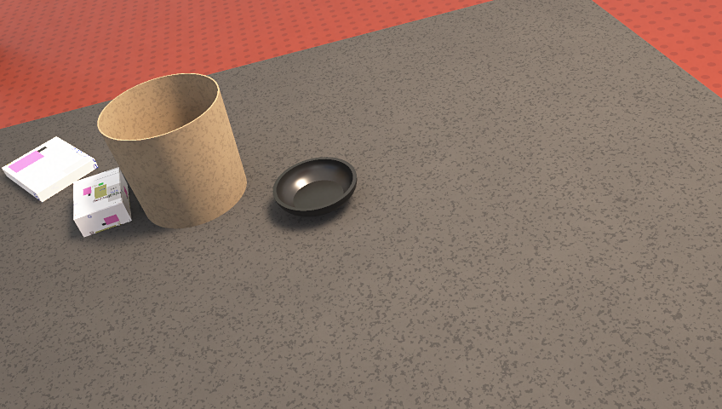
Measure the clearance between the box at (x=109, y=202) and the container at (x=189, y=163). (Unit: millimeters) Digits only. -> 14
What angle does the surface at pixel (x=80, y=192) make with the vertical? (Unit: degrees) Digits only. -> 90
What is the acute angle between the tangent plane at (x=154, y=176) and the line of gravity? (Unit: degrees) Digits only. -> 2
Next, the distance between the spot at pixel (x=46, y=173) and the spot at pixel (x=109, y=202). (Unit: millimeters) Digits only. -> 143
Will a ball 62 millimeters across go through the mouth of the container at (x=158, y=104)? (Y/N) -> Y
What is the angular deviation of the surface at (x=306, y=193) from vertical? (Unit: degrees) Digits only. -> 90
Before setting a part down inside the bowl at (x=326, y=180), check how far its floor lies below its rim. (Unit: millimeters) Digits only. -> 17
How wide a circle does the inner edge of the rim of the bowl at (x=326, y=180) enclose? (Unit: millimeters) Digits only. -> 76
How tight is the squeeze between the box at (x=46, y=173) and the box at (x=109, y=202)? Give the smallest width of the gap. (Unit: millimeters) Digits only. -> 42
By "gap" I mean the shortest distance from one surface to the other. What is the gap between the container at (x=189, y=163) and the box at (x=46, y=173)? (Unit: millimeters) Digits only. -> 100
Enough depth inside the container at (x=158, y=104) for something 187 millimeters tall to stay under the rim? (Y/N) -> N
